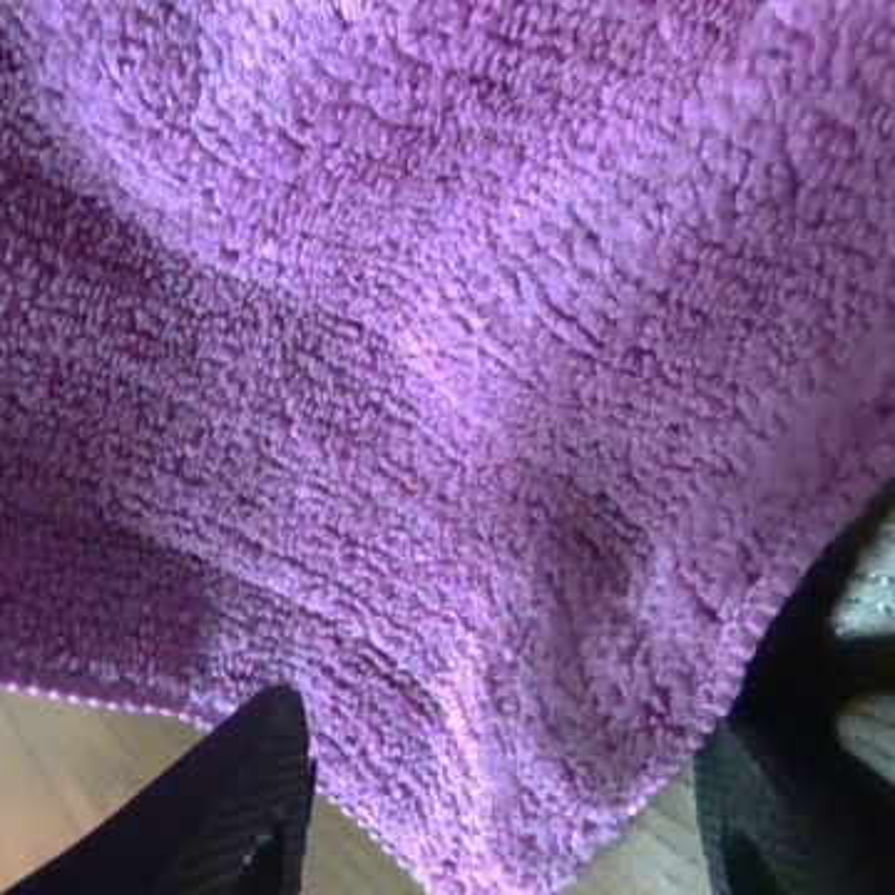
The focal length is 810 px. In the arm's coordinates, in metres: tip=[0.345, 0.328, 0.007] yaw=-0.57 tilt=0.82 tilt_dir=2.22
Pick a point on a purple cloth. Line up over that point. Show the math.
Purple cloth: at (344, 346)
Going straight down, the gripper lands at: (564, 700)
Gap right in the image ≈ -0.037 m
Gap up in the image ≈ 0.044 m
Image right, in the arm's axes = (cos(yaw), sin(yaw)) = (cos(-0.57), sin(-0.57)) = (0.842, -0.540)
Image up, in the arm's axes = (-sin(yaw), cos(yaw)) = (0.540, 0.842)
Move = gap right × image right + gap up × image up = -0.037 × (0.842, -0.540) + 0.044 × (0.540, 0.842) = (-0.007, 0.057) m
Goal = tip + move = (0.345, 0.328) + (-0.007, 0.057) = (0.338, 0.385) m
Length of the move = √((-0.007)² + 0.057²) = 0.057 m
Lined up already (within 0.02 m)? 0.057 ≥ 0.02, so no
